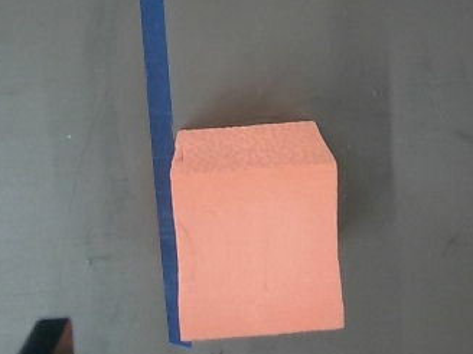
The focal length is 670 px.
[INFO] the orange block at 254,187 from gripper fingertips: 3.1 in
